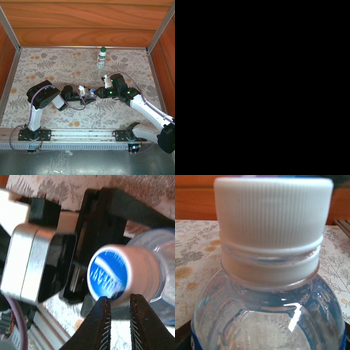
From where the fingers are now, what move reaches the blue-topped cap at (107, 277)? Give all three directions. I need it in cm. Leave out the unit. Use signs: + is right and up and forward.
(-0.6, +1.3, +0.5)

